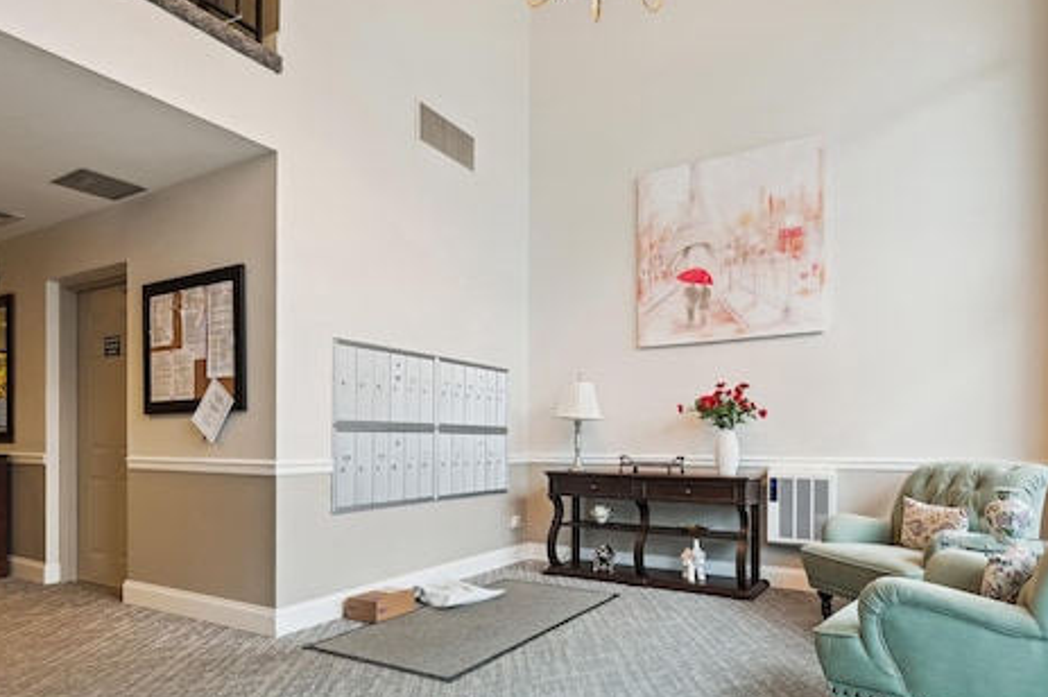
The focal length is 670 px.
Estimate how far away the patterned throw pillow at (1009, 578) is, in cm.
203.3
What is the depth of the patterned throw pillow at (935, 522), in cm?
355.9
